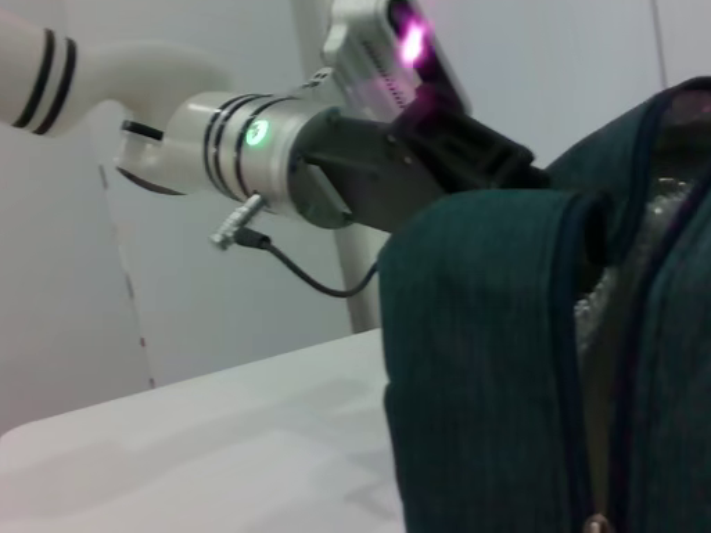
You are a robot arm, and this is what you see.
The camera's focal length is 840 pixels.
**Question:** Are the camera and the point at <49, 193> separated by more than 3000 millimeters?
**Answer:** no

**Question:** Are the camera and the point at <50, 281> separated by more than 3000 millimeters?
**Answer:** no

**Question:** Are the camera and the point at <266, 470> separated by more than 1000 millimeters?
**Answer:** no

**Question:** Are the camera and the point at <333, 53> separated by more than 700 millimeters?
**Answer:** no

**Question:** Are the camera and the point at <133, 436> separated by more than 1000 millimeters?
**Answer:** no

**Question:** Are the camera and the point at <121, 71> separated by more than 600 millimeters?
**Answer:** no

